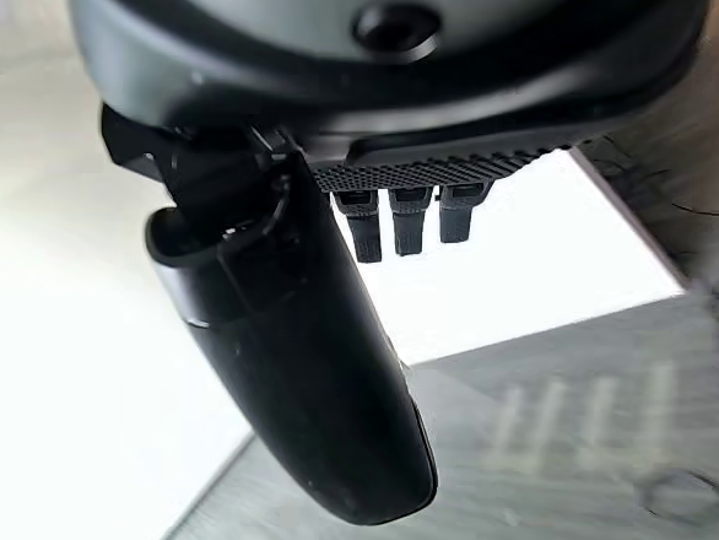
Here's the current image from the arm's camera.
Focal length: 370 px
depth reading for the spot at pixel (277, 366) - 6.3 cm
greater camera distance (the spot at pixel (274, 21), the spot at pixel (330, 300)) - the spot at pixel (330, 300)
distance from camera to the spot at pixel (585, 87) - 4.8 cm
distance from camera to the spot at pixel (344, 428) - 7.0 cm
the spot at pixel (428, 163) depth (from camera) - 7.0 cm
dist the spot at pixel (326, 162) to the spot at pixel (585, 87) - 3.7 cm
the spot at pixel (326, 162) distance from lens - 6.2 cm
